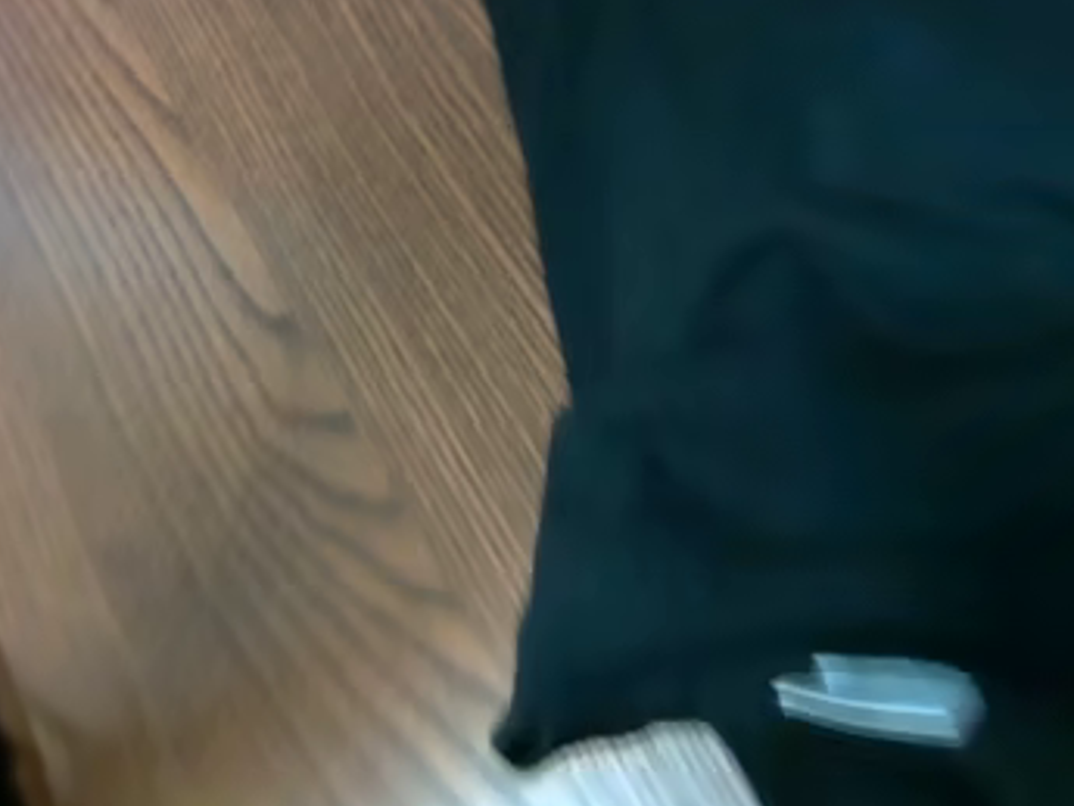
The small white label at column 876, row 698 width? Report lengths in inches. Probably around 0.6 in.
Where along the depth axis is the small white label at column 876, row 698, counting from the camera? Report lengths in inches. That's 8.0 in.
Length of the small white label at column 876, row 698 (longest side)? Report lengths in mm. around 41 mm
